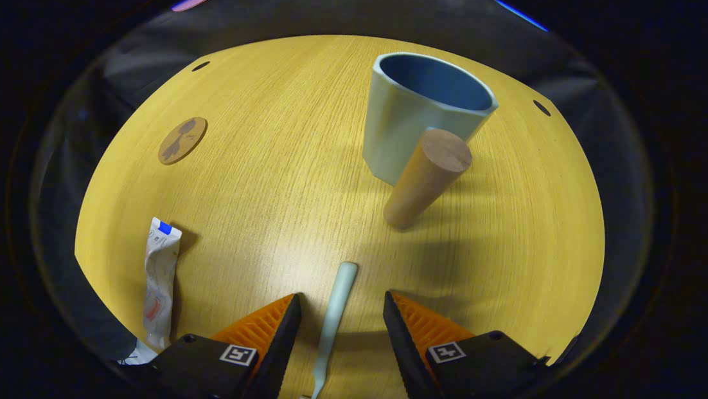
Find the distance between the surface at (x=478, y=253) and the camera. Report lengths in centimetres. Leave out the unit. 15.4
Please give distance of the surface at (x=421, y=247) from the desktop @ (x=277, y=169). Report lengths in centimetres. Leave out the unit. 14.6
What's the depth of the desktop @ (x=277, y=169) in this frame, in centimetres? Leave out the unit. 17.8
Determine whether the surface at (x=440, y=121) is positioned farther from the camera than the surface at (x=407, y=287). No.
